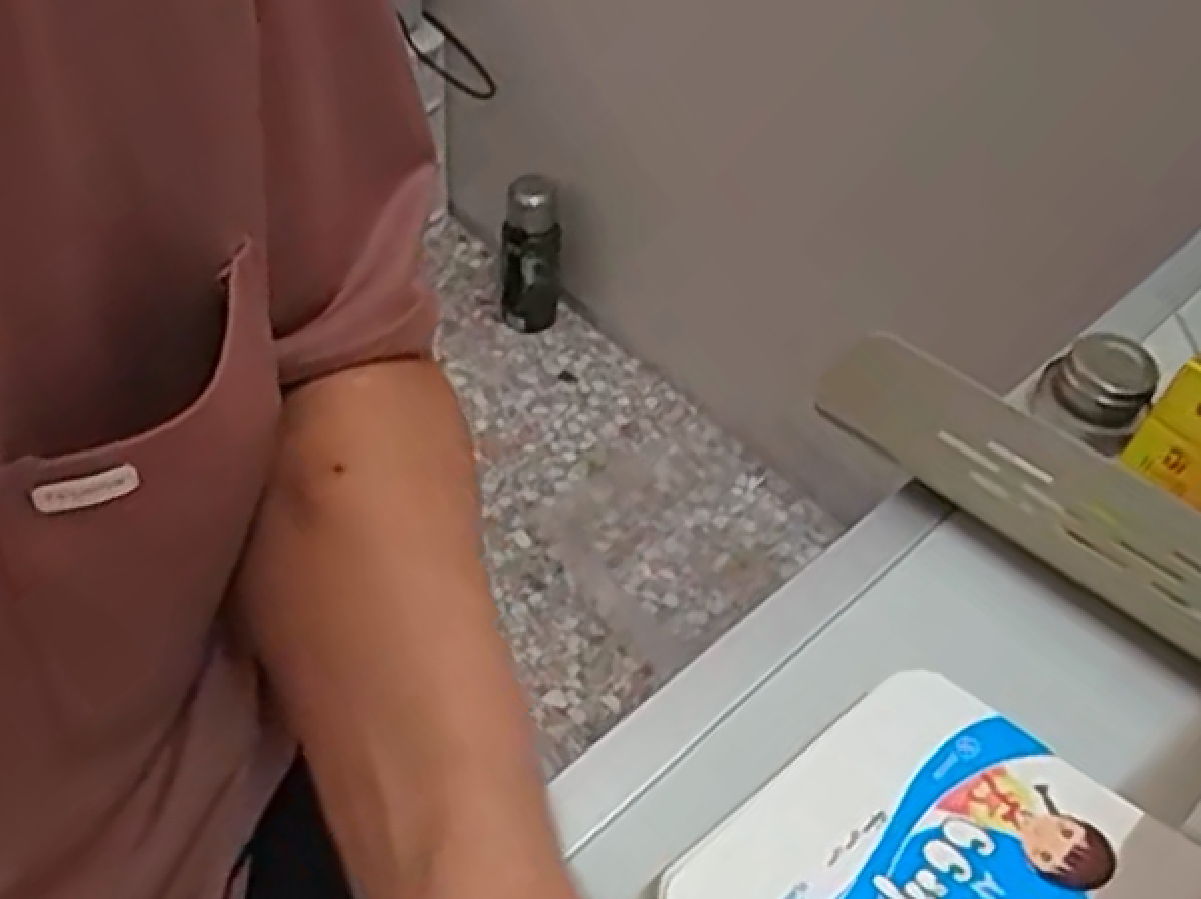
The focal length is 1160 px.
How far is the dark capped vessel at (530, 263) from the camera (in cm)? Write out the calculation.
Edge pixels: (533, 173), (527, 333)
True size ~ 20.2 cm
Apparent size = sqrt((533 - 527)**2 + (333 - 173)**2) = 160 px
Depth = focal length * true size / apparent size = 1160 * 20.2 / 160 = 146.4 cm
